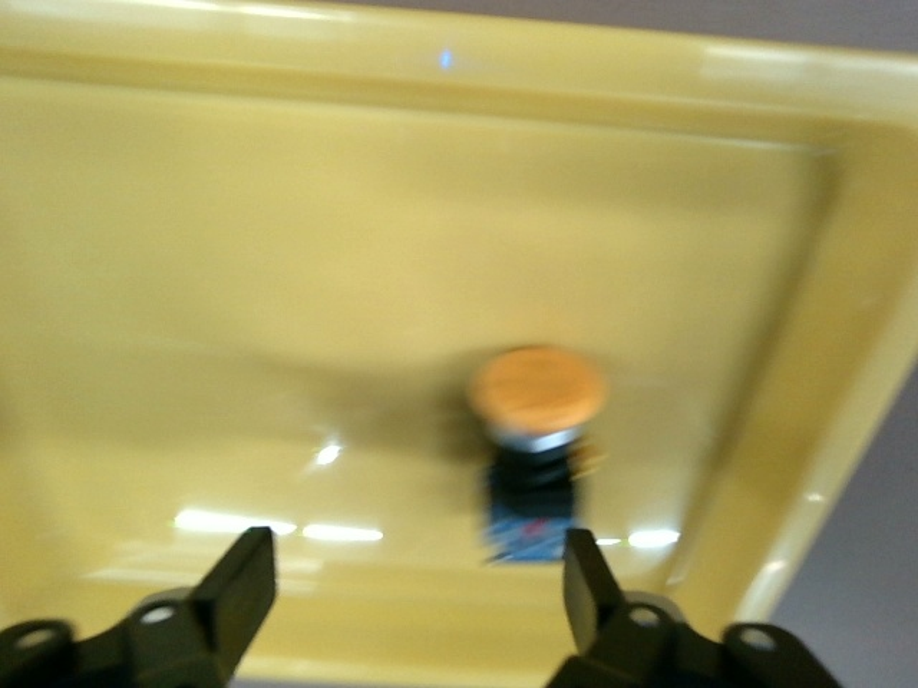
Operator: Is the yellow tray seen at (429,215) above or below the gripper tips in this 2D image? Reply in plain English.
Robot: The yellow tray seen at (429,215) appears above the gripper tips in the 2D image.
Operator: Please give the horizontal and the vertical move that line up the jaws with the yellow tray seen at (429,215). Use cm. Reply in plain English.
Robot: 0.1 cm to the right and 9.9 cm up in the tool frame.
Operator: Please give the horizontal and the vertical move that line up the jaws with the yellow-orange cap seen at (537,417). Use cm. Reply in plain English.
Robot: 3.5 cm to the right and 3.5 cm up in the tool frame.
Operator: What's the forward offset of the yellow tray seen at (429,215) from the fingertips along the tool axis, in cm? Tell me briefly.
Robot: Roughly 1.9 cm ahead of the tips.
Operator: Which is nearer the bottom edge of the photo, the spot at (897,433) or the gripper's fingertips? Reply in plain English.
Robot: The gripper's fingertips are closer to the bottom edge than the spot at (897,433).
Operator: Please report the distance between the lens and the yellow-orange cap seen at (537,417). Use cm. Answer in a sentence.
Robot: It's 17.9 cm away.
